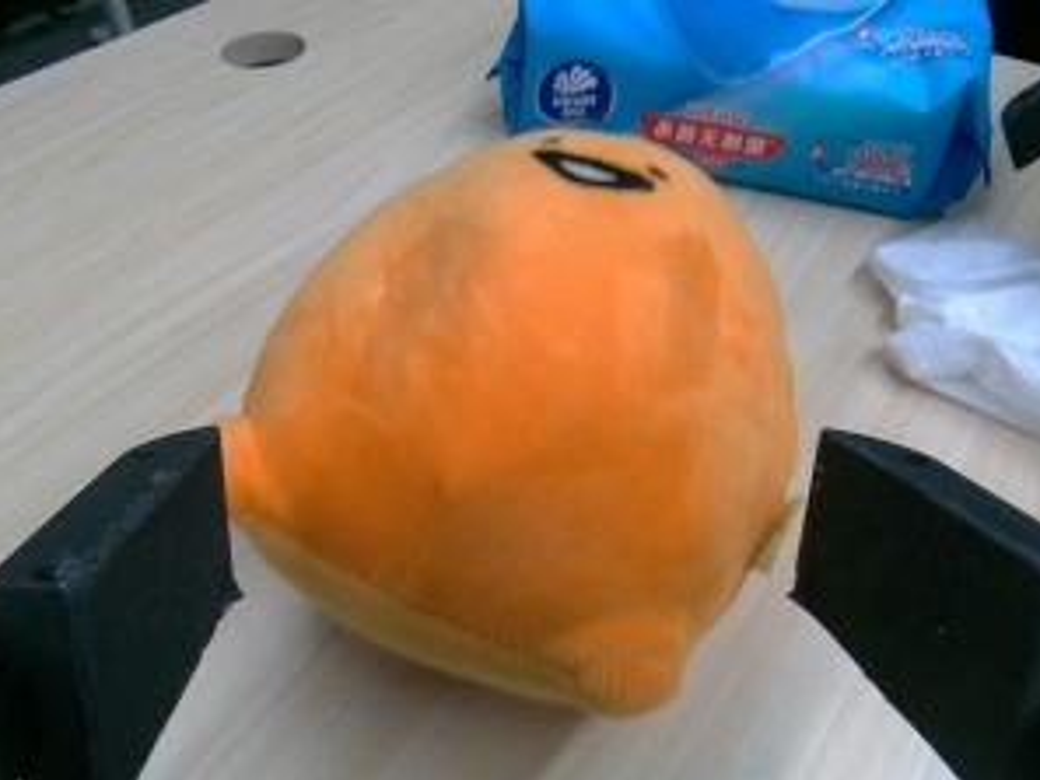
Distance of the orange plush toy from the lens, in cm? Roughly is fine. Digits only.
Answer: 14
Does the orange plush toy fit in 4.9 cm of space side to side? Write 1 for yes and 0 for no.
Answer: 0
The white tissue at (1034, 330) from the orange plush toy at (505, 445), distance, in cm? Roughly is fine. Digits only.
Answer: 22
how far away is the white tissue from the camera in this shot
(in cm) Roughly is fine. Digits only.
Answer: 25
